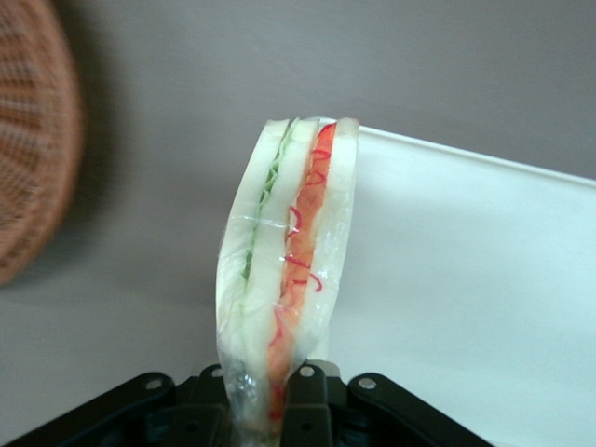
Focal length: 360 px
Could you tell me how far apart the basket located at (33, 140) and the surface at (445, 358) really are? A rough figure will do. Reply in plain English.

Just about 37 cm.

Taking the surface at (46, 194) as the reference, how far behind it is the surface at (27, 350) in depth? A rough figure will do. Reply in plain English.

11 cm behind.

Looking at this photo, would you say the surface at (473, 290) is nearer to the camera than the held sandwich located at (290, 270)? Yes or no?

No.

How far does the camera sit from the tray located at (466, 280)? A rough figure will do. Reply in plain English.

It's about 29 cm away.

